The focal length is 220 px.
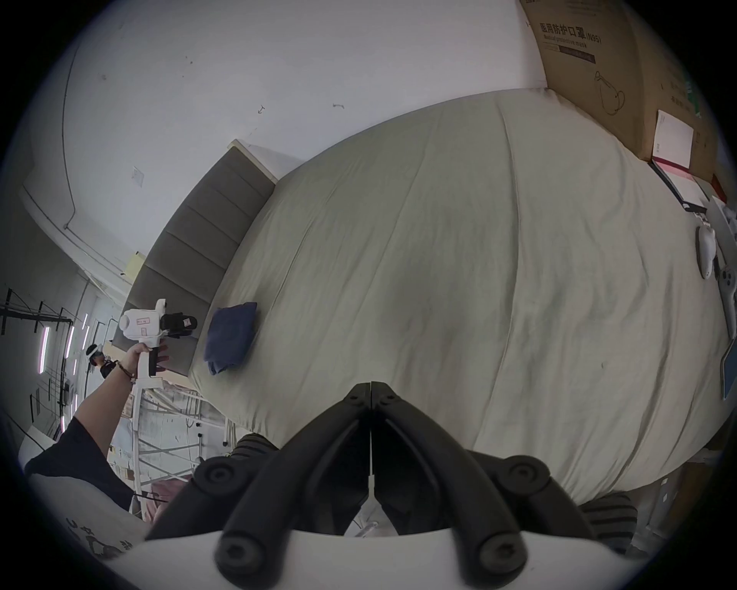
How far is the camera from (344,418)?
76mm

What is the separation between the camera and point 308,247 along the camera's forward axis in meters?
0.522

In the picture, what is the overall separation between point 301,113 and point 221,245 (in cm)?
72.6

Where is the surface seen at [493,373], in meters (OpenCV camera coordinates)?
(0.142, 0.088, 0.211)

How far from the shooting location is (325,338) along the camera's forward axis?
1.174 feet

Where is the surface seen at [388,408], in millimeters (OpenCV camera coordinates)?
(8, 46, 81)

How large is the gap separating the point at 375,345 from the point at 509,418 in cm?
20.0

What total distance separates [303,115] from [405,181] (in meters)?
0.785

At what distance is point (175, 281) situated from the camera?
2.103 feet

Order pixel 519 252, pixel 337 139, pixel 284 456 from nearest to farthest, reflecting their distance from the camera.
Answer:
1. pixel 284 456
2. pixel 519 252
3. pixel 337 139

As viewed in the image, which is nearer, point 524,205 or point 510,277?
point 510,277

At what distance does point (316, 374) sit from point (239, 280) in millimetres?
542

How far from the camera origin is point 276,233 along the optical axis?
690mm

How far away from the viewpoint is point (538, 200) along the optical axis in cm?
26.4

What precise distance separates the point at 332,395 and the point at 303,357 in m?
0.098

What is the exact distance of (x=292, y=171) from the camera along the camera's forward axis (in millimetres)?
1042

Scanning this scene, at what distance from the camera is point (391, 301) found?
1.067 ft

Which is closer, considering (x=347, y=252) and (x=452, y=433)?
(x=452, y=433)

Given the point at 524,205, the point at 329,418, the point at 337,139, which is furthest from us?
the point at 337,139

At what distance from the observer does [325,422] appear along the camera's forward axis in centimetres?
7.2

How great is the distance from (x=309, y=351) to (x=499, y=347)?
296mm

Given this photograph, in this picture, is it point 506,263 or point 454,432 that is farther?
point 506,263

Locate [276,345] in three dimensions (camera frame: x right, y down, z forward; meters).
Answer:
(-0.189, 0.104, 0.417)
